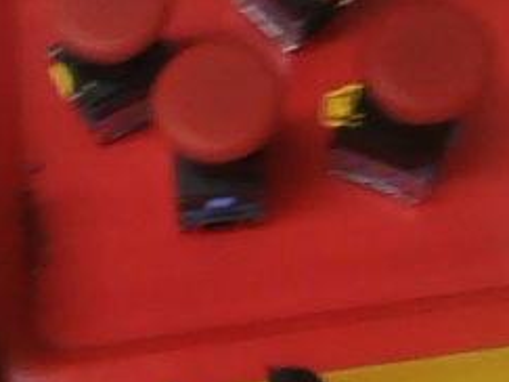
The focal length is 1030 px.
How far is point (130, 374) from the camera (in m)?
0.317
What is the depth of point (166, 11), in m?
0.311
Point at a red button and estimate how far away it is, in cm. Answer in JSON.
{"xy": [218, 93], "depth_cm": 29.7}
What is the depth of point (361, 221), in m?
0.359
